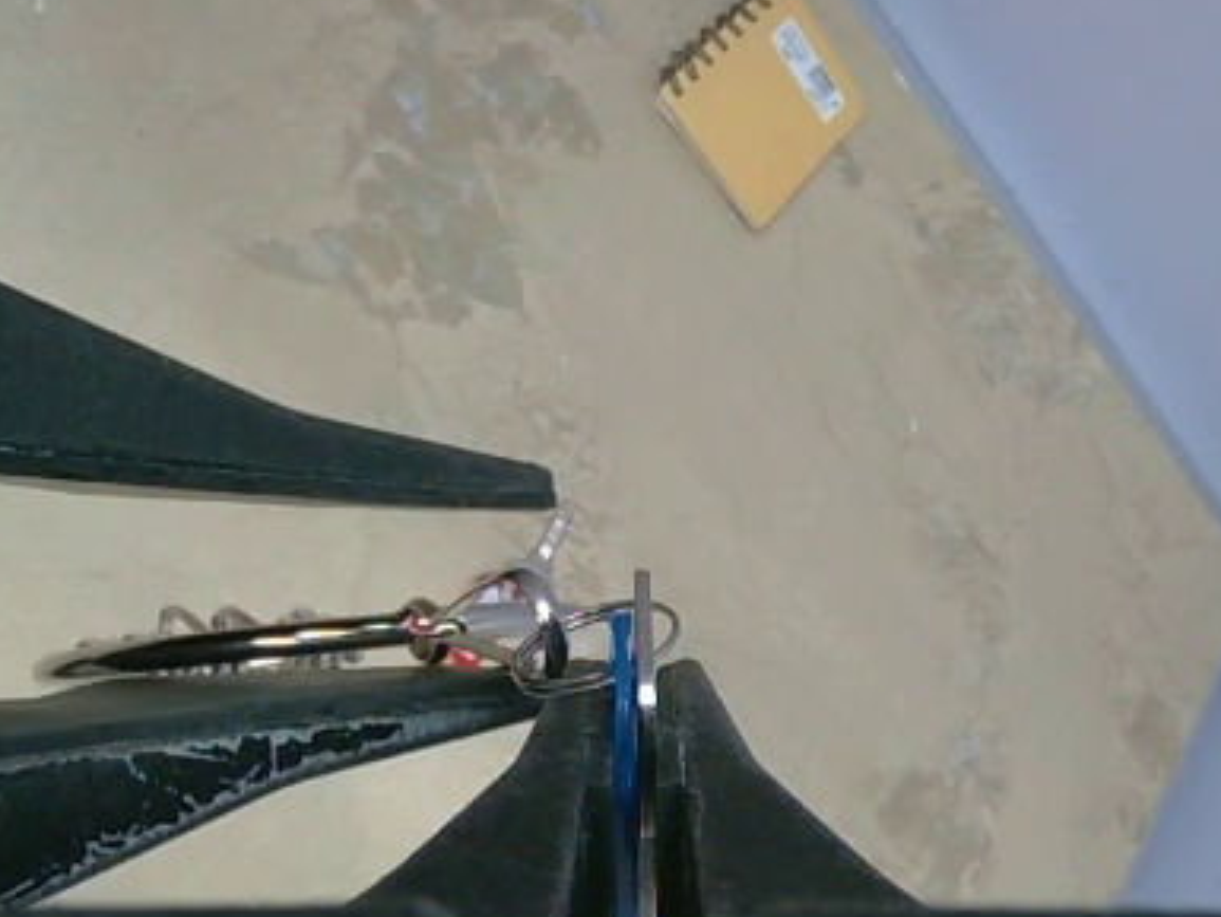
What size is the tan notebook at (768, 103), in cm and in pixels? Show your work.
Physical size ~ 8.4 cm
Edge pixels: (704, 31), (820, 162)
Apparent size = sqrt((820 - 704)**2 + (162 - 31)**2) = 175 px
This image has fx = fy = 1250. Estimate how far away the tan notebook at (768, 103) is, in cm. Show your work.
Depth = focal length * physical size / apparent size = 1250 * 8.4 / 175 = 60.0 cm
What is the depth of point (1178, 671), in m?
0.762
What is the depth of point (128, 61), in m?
0.447
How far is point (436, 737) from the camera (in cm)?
14.3
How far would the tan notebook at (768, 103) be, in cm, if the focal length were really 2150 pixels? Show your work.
Depth = focal length * physical size / apparent size = 2150 * 8.4 / 175 = 103.2 cm
